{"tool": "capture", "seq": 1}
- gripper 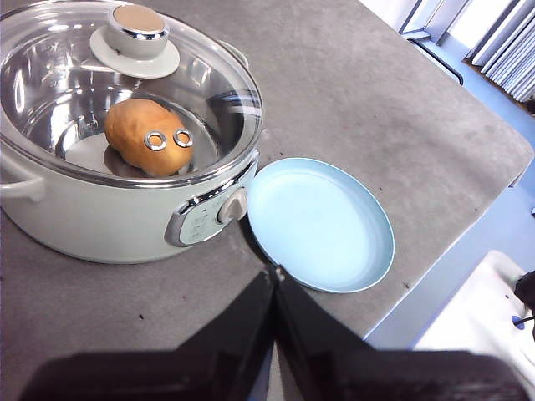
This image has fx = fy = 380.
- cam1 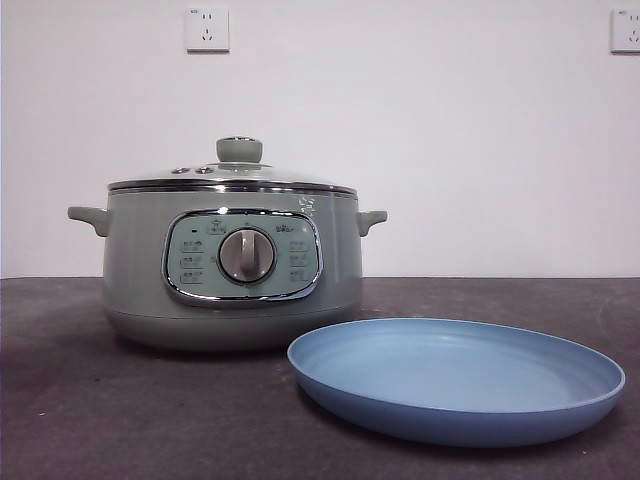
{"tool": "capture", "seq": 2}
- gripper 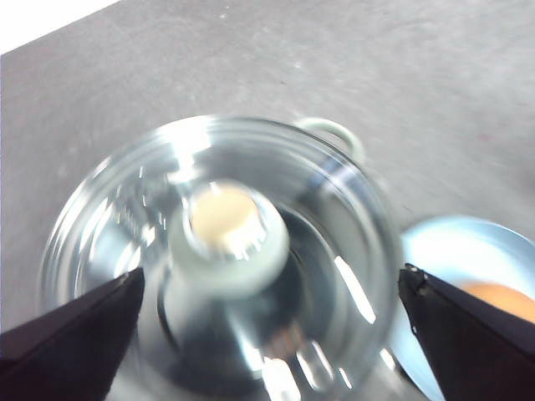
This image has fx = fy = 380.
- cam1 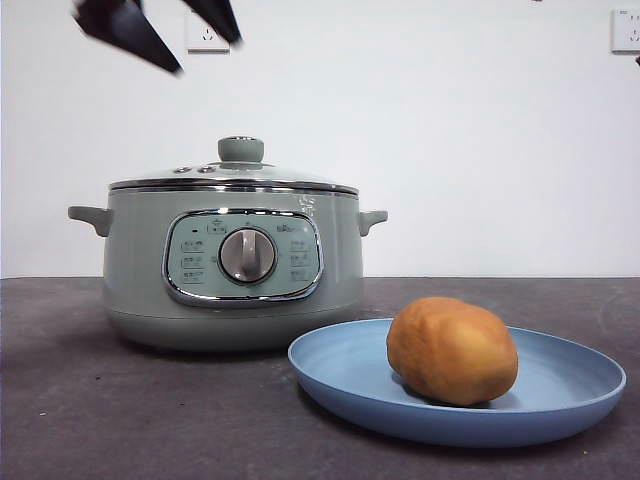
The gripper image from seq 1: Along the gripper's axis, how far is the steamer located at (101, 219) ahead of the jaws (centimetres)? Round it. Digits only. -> 16
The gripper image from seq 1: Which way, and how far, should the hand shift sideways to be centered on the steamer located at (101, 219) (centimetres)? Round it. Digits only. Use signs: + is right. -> -13
